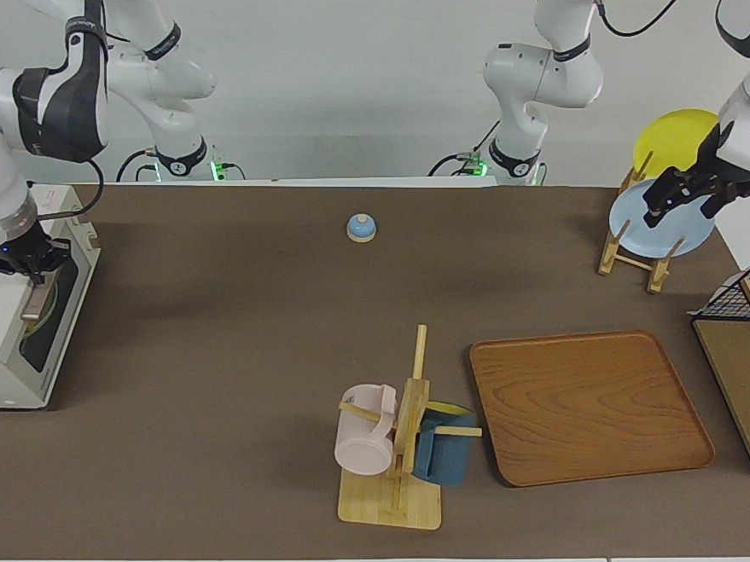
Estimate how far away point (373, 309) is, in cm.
104.6
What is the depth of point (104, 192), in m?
1.22
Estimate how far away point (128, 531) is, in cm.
80.2
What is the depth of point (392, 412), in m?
0.68
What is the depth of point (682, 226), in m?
1.05
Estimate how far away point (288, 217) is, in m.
1.19
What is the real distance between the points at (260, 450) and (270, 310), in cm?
27.9
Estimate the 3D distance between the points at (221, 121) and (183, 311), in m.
1.01
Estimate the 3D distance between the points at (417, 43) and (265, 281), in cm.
99.1
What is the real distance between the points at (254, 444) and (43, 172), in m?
1.60
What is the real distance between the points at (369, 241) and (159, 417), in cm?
54.9
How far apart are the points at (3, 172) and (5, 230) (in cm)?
8.9
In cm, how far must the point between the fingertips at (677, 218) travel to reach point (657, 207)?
9.1
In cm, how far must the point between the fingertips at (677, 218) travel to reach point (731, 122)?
20.0
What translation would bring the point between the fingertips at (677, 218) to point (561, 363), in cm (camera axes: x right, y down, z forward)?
-7.8, 24.0, 21.8
